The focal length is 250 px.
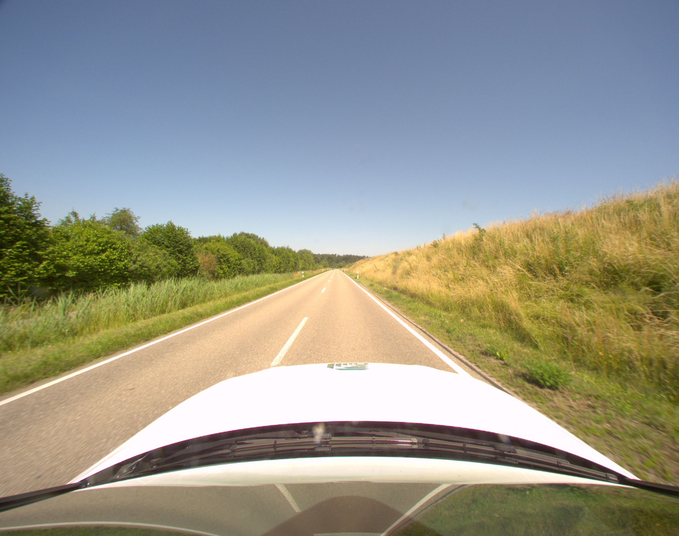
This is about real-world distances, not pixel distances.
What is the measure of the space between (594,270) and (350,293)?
34.6 feet

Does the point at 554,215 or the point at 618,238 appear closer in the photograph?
the point at 618,238

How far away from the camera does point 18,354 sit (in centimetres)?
478

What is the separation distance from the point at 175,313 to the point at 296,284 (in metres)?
14.8

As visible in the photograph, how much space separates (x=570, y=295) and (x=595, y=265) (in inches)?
46.8

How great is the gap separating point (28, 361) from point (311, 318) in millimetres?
5459

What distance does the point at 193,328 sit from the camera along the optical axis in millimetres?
6648

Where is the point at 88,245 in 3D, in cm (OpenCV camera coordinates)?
(-1268, -103, 1262)

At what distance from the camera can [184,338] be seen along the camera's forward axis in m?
5.74

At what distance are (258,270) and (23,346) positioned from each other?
1381 inches

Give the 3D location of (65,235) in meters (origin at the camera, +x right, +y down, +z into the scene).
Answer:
(-13.48, -1.46, 12.29)

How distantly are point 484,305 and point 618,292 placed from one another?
110 inches

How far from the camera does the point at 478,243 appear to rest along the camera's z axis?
1719 centimetres

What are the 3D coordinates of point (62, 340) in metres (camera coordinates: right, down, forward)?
(-6.39, 1.65, 5.76)

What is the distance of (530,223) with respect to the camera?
14425mm

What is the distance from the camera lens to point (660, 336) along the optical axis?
373cm

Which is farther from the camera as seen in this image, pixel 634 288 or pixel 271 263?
pixel 271 263

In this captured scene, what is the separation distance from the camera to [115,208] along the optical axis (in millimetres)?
62704

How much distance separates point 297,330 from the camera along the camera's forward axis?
6.39 meters

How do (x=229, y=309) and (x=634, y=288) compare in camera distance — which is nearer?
(x=634, y=288)

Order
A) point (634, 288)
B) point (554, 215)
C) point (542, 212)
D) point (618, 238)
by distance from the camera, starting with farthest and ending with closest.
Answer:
point (542, 212) → point (554, 215) → point (618, 238) → point (634, 288)

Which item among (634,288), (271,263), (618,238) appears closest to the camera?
(634,288)

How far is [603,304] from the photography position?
16.7 feet
